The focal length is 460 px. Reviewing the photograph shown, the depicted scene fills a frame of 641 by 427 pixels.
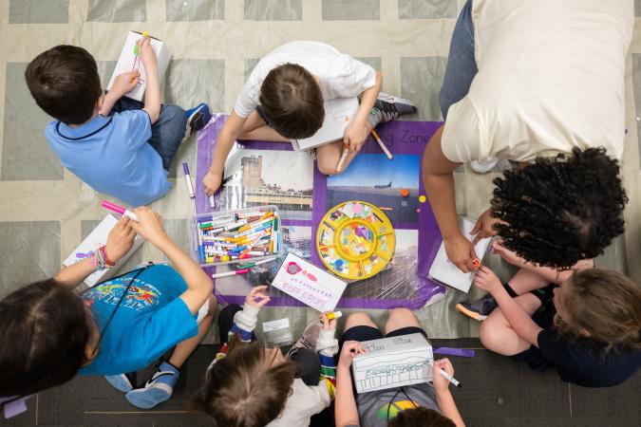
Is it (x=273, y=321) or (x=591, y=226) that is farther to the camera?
(x=273, y=321)

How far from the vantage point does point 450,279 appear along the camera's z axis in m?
1.50

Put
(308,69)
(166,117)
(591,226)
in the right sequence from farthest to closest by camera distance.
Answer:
1. (166,117)
2. (308,69)
3. (591,226)

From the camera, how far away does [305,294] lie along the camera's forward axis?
152 centimetres

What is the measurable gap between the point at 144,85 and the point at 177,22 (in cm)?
30

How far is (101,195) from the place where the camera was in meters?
1.62

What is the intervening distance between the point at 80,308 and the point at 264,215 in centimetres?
68

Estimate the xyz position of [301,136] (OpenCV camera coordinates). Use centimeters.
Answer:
(-5, -21, 127)

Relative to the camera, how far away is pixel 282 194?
5.16 feet

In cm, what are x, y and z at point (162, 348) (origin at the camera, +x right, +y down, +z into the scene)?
(-39, 33, 113)

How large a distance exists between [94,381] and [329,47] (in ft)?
4.36

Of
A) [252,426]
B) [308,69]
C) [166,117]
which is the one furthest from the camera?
[166,117]

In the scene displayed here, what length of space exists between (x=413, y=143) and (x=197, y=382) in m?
1.09

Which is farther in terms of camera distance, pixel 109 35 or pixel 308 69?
pixel 109 35

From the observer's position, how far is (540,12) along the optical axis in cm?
88

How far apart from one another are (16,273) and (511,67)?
167 centimetres

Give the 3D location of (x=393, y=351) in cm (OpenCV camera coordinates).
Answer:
(21, 40, 132)

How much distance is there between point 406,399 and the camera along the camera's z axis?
1.31 meters

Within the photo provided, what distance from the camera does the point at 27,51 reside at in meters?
1.67

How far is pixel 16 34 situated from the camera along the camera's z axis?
5.49 feet

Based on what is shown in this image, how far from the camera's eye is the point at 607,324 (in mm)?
1115

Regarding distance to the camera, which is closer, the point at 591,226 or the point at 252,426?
the point at 591,226

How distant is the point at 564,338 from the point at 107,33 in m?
1.80
